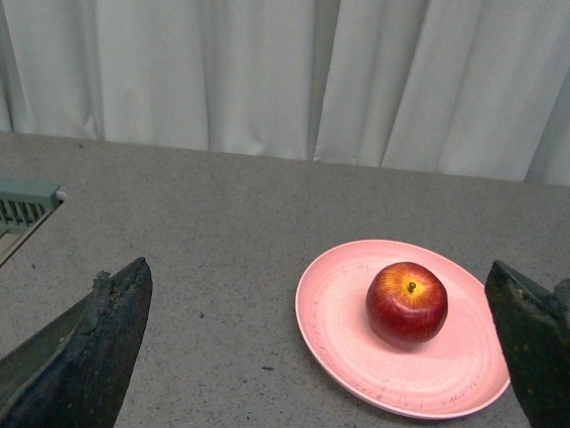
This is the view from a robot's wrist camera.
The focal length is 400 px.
fingers to the plate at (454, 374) forward along the approach axis: 17.4 cm.
the apple forward distance from tips along the gripper's axis: 19.8 cm.
the apple vertical displacement from gripper boresight, wrist camera: 21.0 cm down.
the plate L-R distance from jaws: 16.3 cm to the right.
gripper lateral delta to the apple: 11.2 cm to the right.
